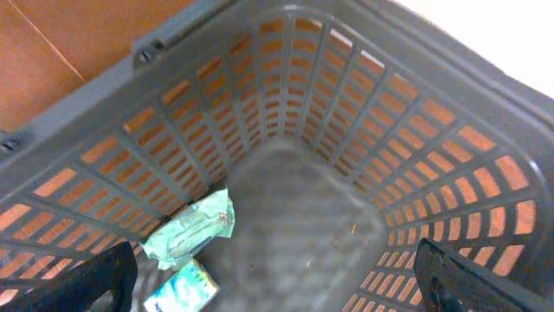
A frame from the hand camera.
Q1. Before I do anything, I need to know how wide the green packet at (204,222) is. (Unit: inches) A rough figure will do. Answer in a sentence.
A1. The green packet at (204,222) measures 2 inches across.

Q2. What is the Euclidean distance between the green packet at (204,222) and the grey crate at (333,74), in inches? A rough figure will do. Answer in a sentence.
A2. A string stretched from the green packet at (204,222) to the grey crate at (333,74) would measure 9 inches.

